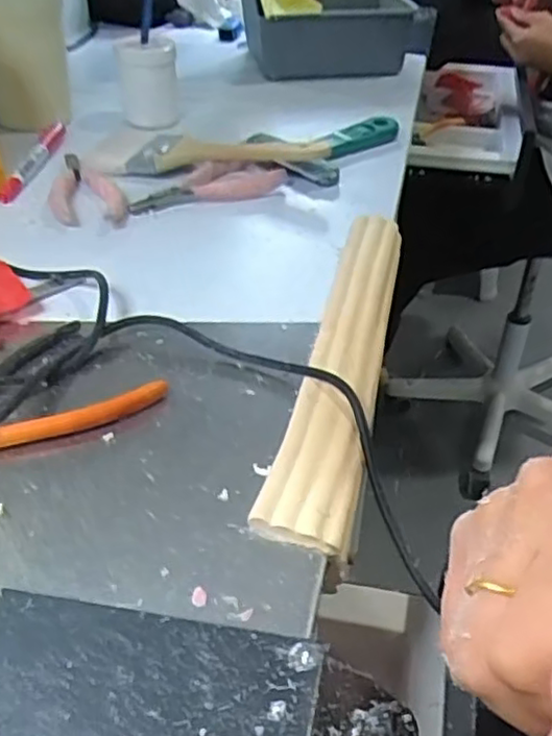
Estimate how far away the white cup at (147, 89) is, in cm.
66.2
